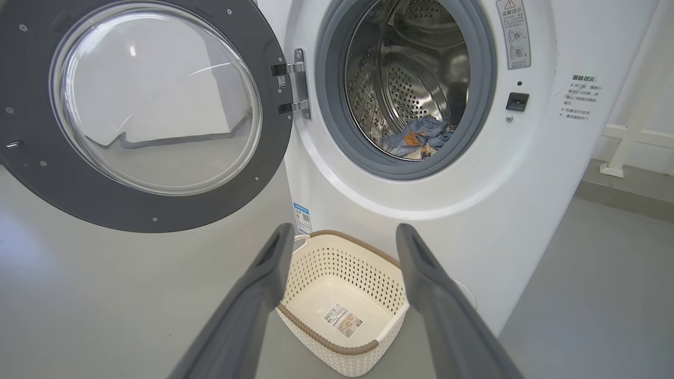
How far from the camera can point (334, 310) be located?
0.572m

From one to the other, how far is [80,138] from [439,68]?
0.737 meters

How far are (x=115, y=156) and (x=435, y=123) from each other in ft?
1.901

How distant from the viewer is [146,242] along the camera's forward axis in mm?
819

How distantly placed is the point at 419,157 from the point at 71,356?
842 mm

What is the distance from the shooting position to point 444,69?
2.174 ft

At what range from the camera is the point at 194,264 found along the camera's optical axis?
28.41 inches

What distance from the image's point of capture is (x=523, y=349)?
478mm

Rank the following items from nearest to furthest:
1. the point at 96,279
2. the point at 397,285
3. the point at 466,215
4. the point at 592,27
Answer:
the point at 592,27 < the point at 466,215 < the point at 397,285 < the point at 96,279

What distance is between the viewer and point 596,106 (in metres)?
0.256

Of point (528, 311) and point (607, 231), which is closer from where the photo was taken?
point (528, 311)

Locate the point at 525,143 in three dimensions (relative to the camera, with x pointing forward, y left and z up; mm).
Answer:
(322, -239, 57)

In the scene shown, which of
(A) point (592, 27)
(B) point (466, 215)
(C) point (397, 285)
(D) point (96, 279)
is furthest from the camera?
(D) point (96, 279)

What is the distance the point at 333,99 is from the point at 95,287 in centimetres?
78.3

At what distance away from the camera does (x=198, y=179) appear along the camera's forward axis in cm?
46.2

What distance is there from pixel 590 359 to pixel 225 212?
0.744m

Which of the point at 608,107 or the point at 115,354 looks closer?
the point at 608,107

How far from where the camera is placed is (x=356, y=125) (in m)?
0.572

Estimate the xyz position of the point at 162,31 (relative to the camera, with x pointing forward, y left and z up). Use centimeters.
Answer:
(33.6, 23.0, 20.8)

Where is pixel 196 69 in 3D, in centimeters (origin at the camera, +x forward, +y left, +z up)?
(36.3, 19.7, 16.9)

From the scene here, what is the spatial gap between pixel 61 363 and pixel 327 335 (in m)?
0.538

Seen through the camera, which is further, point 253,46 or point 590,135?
point 253,46

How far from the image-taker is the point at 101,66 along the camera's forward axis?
1.027 feet
